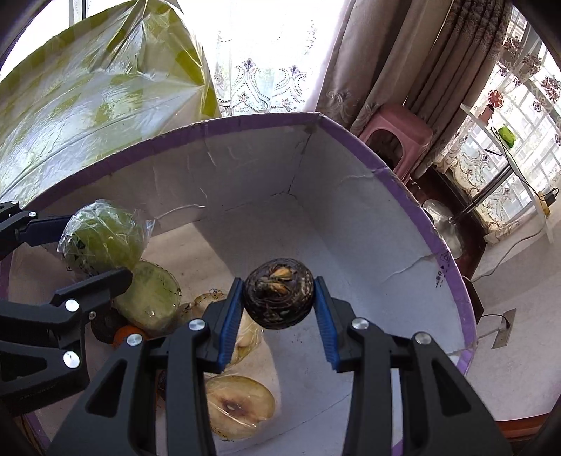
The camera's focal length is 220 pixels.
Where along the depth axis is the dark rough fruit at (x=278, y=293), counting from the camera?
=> 10.2 centimetres.
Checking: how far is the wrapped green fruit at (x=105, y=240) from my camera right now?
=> Its depth is about 9.0 centimetres.
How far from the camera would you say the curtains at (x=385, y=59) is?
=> Its depth is about 56.2 centimetres.
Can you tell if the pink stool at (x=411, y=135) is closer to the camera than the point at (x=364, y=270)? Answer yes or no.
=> no
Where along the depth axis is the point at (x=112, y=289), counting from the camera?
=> 8.7 centimetres from the camera.
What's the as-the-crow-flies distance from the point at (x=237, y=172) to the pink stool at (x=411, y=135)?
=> 89.4 centimetres or so.
